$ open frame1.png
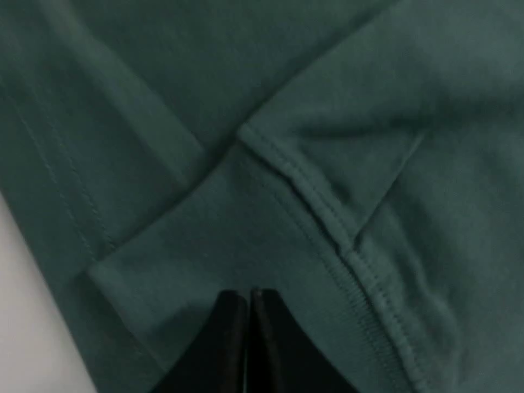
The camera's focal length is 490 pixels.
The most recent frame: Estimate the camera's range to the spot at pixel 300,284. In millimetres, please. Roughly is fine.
128
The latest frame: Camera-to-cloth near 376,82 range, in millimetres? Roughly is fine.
125
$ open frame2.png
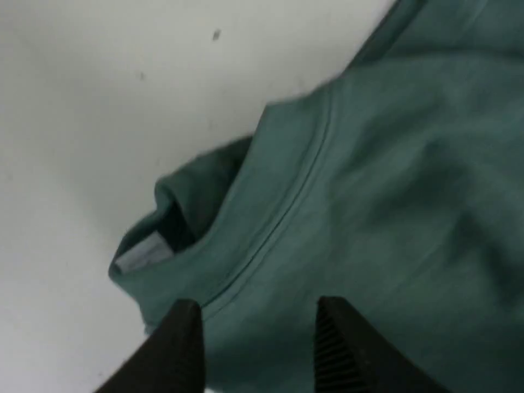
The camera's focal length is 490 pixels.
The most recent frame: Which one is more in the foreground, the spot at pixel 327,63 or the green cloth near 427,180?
green cloth near 427,180
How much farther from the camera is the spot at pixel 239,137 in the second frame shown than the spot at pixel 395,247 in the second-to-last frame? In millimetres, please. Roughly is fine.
127
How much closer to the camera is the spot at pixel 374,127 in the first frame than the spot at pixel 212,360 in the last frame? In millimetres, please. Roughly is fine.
101
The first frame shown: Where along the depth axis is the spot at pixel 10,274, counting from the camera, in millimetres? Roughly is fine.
136
